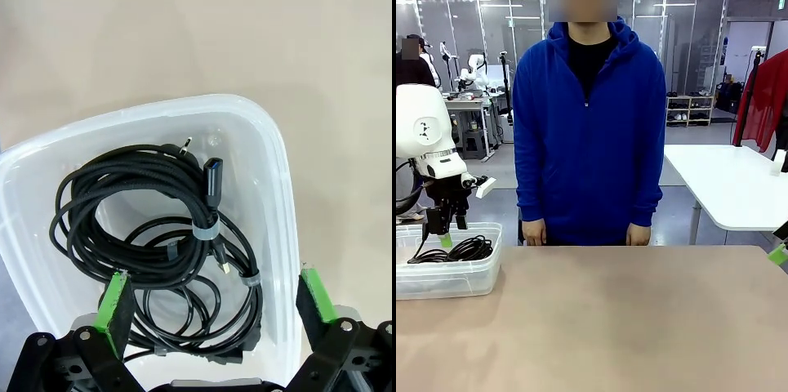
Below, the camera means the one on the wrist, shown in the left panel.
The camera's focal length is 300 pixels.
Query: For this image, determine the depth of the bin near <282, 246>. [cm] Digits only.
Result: 19.2
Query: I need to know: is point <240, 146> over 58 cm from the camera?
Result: No.
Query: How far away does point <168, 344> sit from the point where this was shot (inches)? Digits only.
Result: 11.9
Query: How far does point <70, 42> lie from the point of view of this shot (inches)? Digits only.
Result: 9.7
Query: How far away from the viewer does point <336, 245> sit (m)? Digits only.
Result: 0.314
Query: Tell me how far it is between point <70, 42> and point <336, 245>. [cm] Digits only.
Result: 36.1
